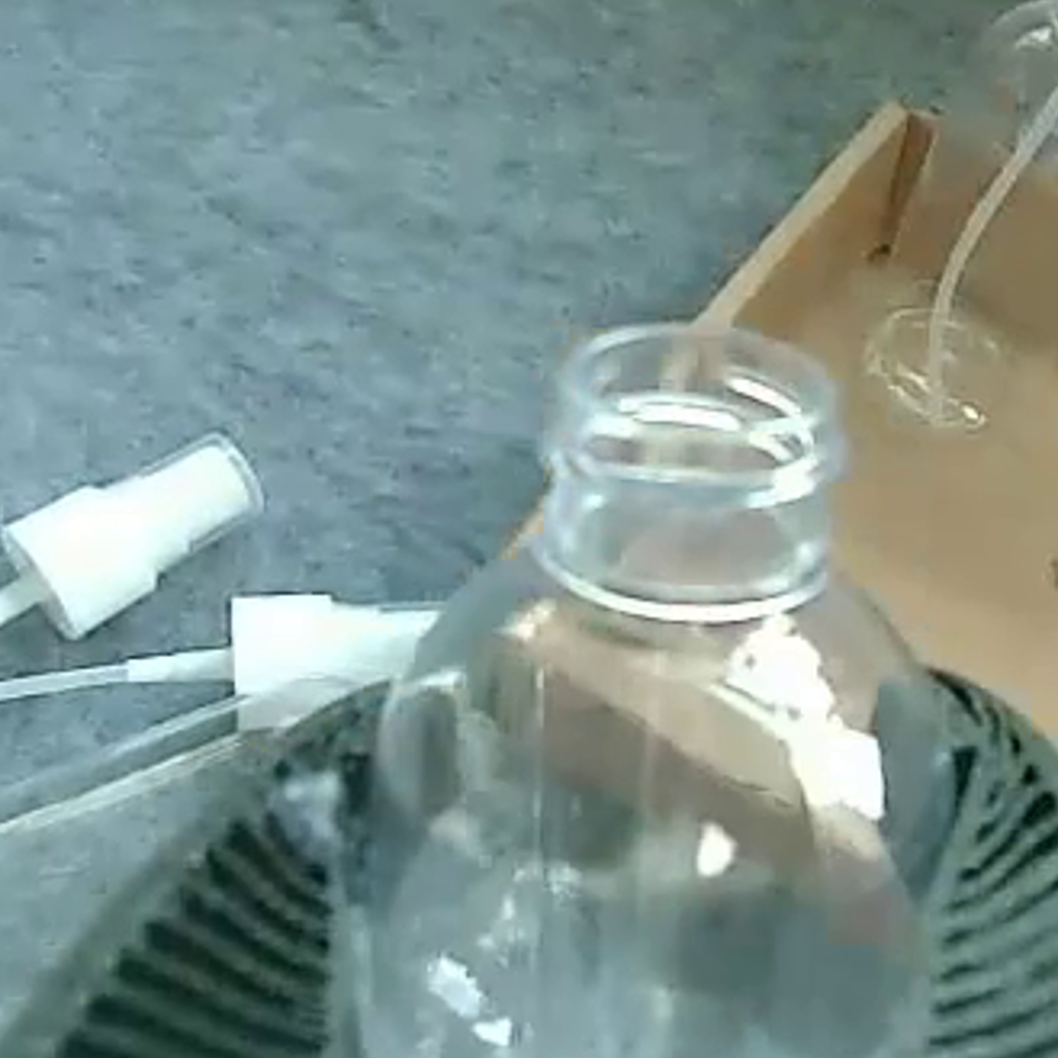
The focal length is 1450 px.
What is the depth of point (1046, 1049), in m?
0.083
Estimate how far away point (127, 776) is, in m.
0.249
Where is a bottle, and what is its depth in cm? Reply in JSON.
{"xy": [660, 802], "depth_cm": 9.9}
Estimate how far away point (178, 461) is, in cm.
27.1
